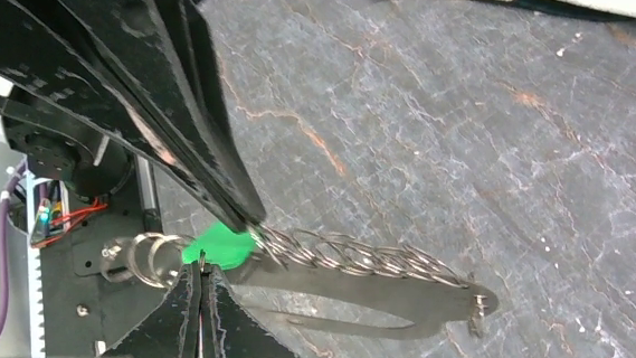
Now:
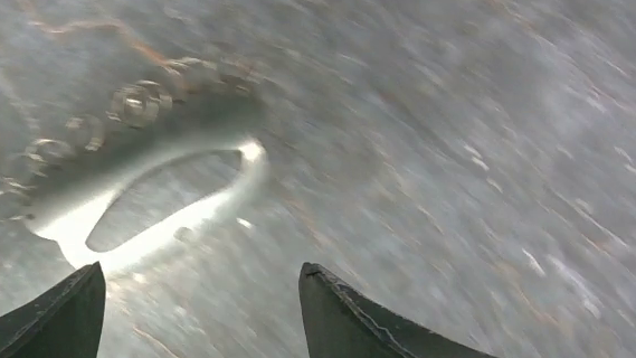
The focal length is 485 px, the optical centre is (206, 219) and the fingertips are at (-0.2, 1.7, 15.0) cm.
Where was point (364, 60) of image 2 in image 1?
[468, 165]
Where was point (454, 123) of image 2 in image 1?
[532, 219]
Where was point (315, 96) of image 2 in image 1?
[429, 184]
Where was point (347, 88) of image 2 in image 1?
[453, 182]
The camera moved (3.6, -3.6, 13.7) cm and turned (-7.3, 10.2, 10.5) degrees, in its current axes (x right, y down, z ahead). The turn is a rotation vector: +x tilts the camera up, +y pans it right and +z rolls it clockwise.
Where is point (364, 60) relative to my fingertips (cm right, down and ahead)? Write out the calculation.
Same point in image 1: (468, 165)
Lens distortion: small, but there's too little parallax to triangulate reliably
Depth ≈ 28.1 cm
Right of the camera = (x - centre x) * depth / focal length = (364 - 206) * 28.1 / 485 = 9.2 cm
Down from the camera = (y - centre y) * depth / focal length = (60 - 219) * 28.1 / 485 = -9.2 cm
From the fingertips = (right, down, depth) - fingertips = (9.2, -9.2, 28.1) - (-0.2, 1.7, 15.0) = (9.4, -10.9, 13.1) cm
Between the fingers? no
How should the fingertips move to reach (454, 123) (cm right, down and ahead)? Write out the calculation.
Same point in image 1: (532, 219)
Lens distortion: small
Without the rotation = (532, 219) rotated by (7.3, -10.2, -10.5) degrees = (413, 113)
Parallax in x = 413 - 454 = -41 px
Pixels from centre = 413 - 206 = 207 px
Depth = (focal length * move right - pixels from centre * move ahead) / parallax = (485 * 3.6 - 207 * 13.7) / (-41) = (1746 - 2835.9) / (-41) = -1089.9 / (-41) = 26.6 cm
Right of the camera = (x - centre x) * depth / focal length = (454 - 206) * 26.6 / 485 = 13.6 cm
Down from the camera = (y - centre y) * depth / focal length = (123 - 219) * 26.6 / 485 = -5.3 cm
From the fingertips = (right, down, depth) - fingertips = (13.6, -5.3, 26.6) - (-0.2, 1.7, 15.0) = (13.8, -7.0, 11.6) cm
Between the fingers? no
